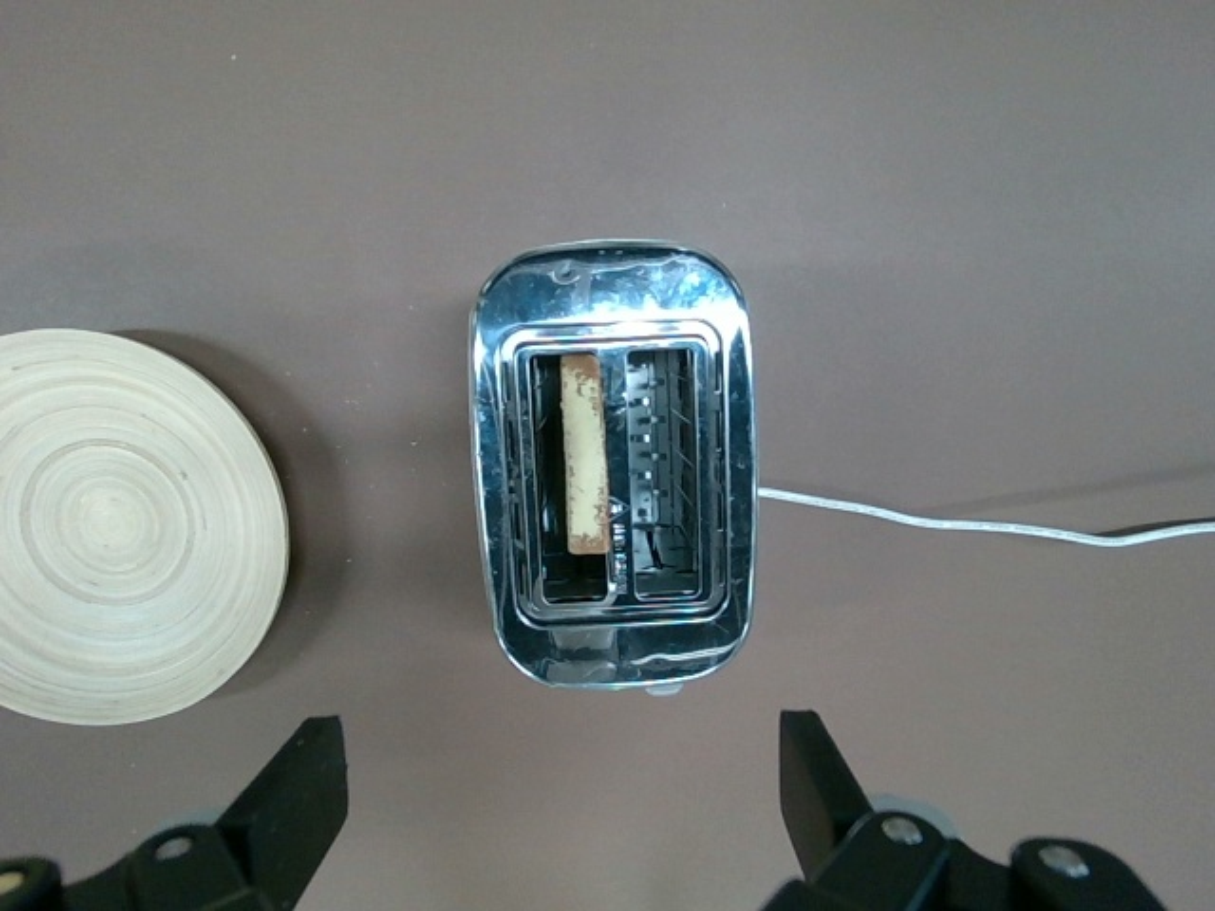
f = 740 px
Q: How long is the toaster, as best you can tell in m? Leave out the unit.
A: 0.25
Q: Estimate the camera's range to the bread. Give it in m. Leave out the unit.
A: 0.39
Q: Is the toaster small enough across to fit a 0.21 m opening?
A: yes
Q: Which sits in front relative to the camera, the toaster or the plate?
A: toaster
